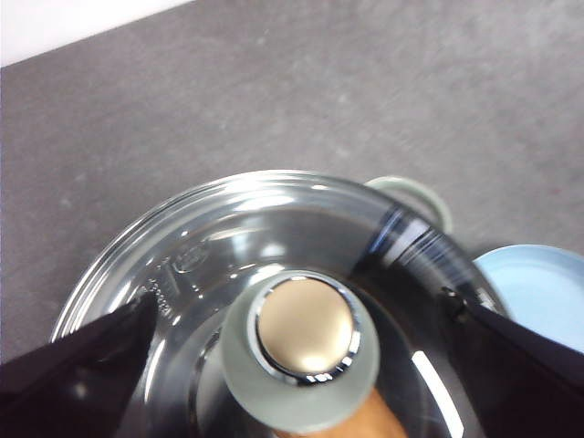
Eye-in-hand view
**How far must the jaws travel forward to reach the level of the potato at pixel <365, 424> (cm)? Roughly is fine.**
7 centimetres

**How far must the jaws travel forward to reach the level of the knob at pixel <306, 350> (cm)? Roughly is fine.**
2 centimetres

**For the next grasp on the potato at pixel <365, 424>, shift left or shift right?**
right

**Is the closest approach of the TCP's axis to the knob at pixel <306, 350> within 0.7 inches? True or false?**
false

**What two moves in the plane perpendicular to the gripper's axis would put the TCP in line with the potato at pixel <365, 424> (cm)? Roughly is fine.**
4 centimetres right, 12 centimetres down

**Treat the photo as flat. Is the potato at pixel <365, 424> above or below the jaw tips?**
below

